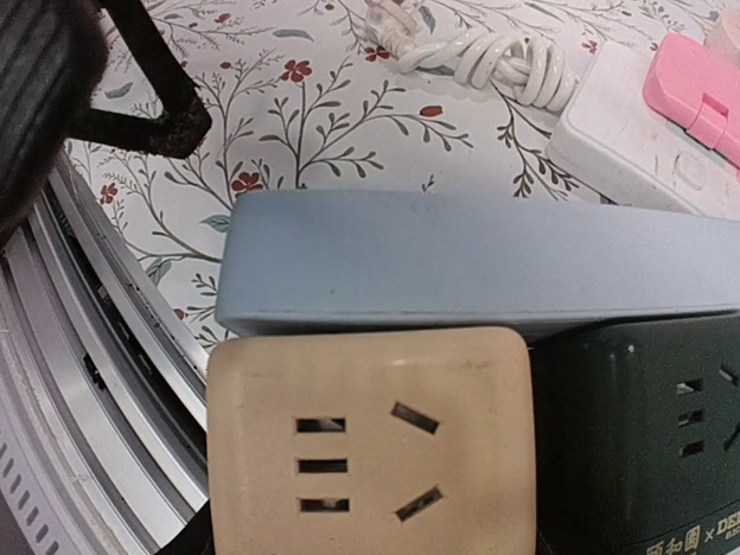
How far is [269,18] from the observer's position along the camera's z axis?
8.94 inches

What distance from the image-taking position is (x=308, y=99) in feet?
0.65

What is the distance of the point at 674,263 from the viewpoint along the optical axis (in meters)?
0.07

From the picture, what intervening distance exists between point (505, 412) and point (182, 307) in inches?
6.02

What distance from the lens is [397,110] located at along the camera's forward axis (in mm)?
188

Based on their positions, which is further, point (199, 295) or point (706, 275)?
point (199, 295)

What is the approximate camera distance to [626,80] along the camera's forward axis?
0.478ft

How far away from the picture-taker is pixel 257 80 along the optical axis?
0.680 ft

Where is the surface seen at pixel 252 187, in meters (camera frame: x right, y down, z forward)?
(-0.056, -0.042, 0.183)

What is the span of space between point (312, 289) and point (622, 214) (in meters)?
0.07

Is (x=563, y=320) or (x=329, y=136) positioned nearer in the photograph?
(x=563, y=320)

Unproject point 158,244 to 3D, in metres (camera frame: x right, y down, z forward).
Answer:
(-0.104, -0.016, 0.180)

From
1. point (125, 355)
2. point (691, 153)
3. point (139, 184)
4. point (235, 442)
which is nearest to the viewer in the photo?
point (235, 442)

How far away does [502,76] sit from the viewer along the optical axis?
0.18 meters

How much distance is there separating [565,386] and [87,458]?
0.20 m

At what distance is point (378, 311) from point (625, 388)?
4.7 centimetres

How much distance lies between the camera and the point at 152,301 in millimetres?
171

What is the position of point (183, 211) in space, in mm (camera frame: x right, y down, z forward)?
(-92, -33, 184)

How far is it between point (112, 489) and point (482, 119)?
0.25m

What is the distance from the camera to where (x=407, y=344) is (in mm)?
61

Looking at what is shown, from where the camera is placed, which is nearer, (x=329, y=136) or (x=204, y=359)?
(x=204, y=359)

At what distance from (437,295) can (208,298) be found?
12.9 centimetres

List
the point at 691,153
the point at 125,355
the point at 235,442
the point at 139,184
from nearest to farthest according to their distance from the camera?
the point at 235,442, the point at 691,153, the point at 125,355, the point at 139,184
